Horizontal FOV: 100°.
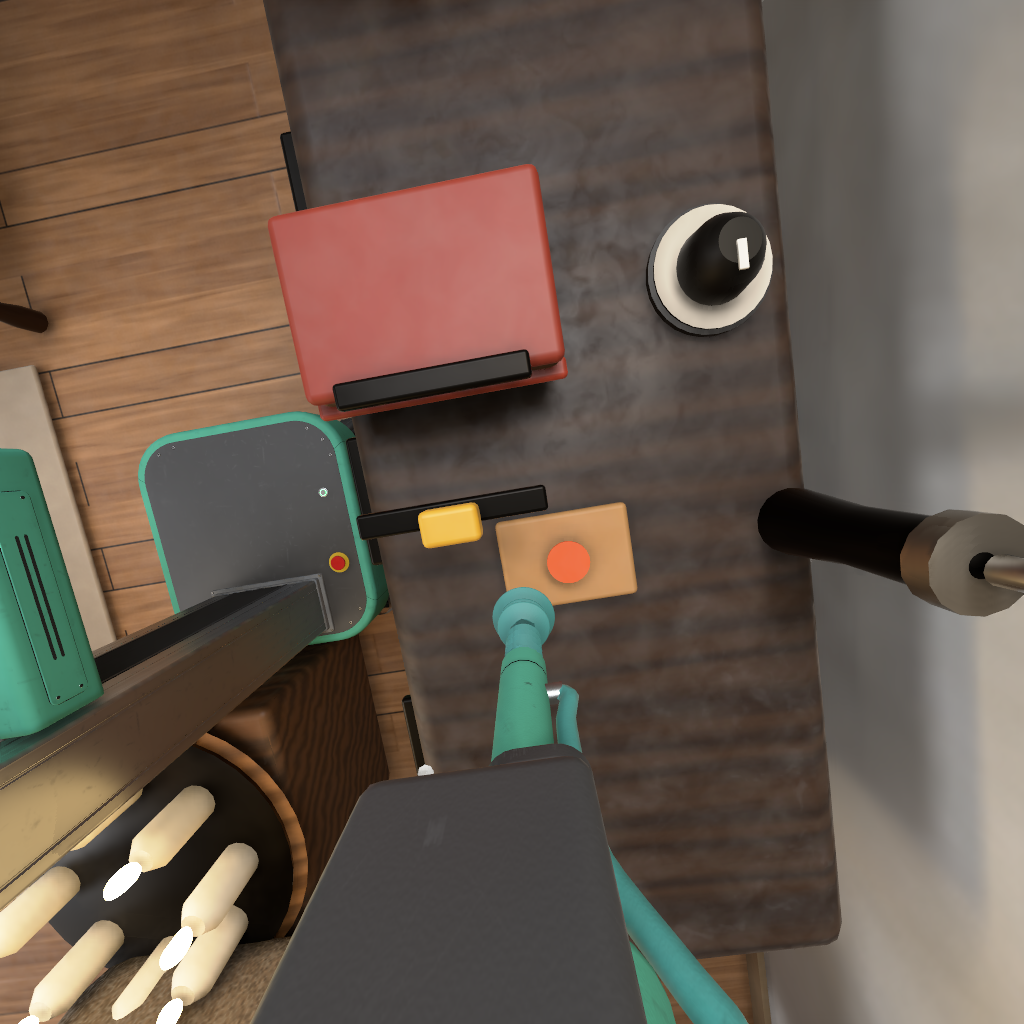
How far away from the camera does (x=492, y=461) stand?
0.451m

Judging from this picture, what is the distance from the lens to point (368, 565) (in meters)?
0.990

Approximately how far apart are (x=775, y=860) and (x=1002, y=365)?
0.582 m

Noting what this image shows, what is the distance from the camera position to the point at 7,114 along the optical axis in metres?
1.127

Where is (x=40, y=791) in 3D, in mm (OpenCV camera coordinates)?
(-460, 273, 414)

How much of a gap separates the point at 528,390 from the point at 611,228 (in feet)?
0.573

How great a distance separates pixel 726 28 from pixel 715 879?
89.4cm

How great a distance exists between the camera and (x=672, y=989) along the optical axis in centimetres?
6.4

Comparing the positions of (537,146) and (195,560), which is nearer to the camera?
(537,146)

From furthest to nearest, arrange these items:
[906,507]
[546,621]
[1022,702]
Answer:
[906,507] → [1022,702] → [546,621]

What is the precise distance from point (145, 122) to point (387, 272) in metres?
1.438

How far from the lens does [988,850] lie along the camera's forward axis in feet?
1.656

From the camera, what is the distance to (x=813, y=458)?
697mm

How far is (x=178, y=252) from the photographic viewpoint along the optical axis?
1.159 meters

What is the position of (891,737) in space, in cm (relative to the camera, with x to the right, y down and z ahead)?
(56.1, 33.3, 62.8)

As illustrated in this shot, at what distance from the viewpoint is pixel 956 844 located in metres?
0.547

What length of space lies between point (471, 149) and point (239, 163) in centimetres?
114.1

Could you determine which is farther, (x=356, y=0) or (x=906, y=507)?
(x=906, y=507)

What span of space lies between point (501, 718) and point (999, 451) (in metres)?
0.584

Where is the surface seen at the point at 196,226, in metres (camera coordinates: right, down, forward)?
(-0.854, -0.772, 1.149)

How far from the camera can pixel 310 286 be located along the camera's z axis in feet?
1.115

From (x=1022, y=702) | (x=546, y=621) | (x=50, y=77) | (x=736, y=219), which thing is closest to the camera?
(x=546, y=621)

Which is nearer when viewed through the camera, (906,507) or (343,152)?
(343,152)
